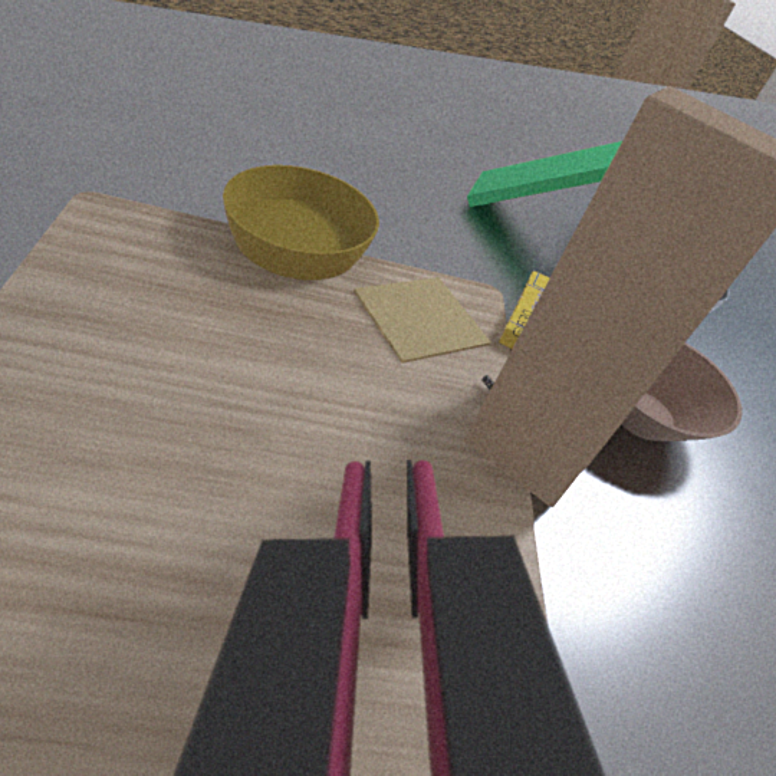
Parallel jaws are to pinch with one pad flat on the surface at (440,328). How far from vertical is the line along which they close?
0°

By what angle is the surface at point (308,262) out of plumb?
15°

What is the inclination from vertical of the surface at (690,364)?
32°

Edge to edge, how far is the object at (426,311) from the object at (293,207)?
1.4 cm

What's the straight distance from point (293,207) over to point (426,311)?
11.7 cm

